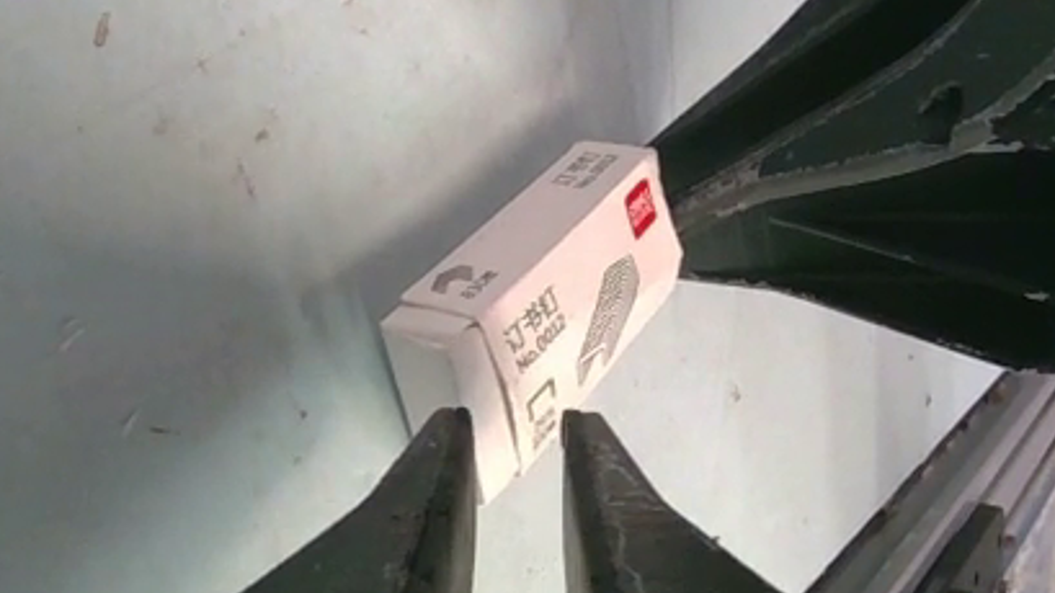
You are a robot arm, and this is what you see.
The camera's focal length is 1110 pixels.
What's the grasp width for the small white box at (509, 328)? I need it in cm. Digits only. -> 3.0
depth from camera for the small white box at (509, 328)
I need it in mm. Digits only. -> 158
